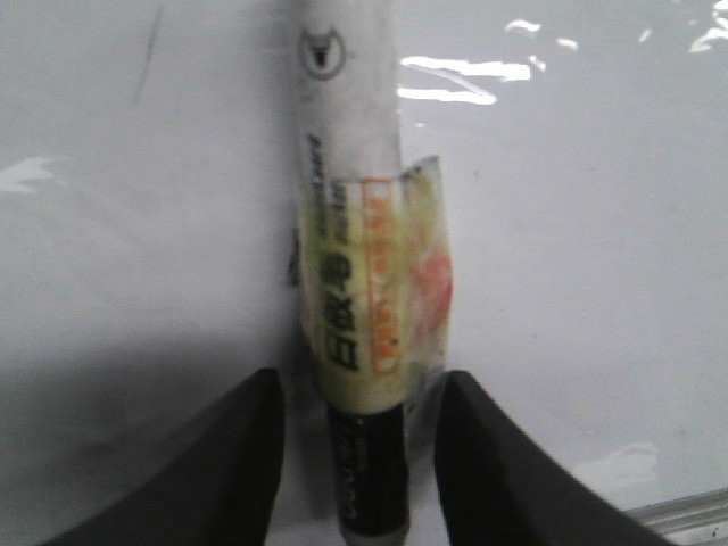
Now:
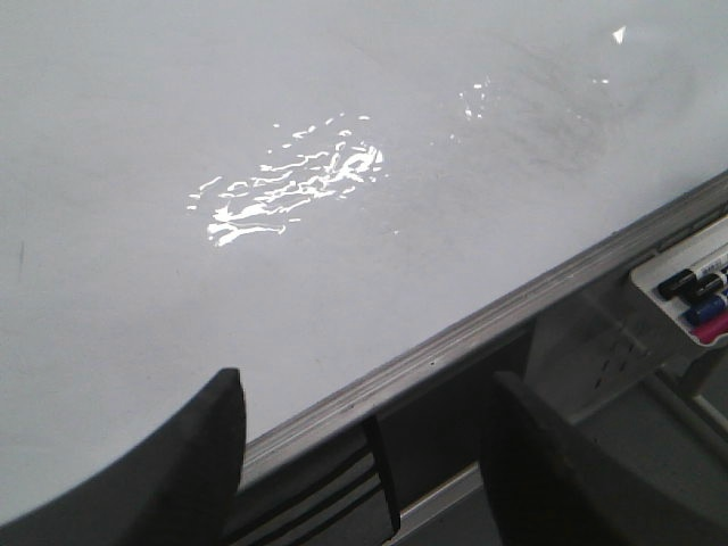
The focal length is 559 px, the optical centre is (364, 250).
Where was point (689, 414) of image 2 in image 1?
out of view
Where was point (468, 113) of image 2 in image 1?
out of view
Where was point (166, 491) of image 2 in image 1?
on the gripper
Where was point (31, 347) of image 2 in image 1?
[160, 272]
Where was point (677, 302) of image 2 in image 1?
out of view
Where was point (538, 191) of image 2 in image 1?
out of view
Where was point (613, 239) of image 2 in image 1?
out of view
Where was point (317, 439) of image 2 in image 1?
out of view
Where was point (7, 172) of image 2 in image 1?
out of view
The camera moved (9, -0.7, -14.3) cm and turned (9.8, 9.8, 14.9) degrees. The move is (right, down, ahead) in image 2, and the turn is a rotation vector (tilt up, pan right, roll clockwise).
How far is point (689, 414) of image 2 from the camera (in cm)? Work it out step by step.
In image 1: out of view, so can't triangulate
Depth ≈ 110.6 cm
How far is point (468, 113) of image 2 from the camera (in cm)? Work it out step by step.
In image 1: out of view, so can't triangulate
Depth ≈ 30.4 cm
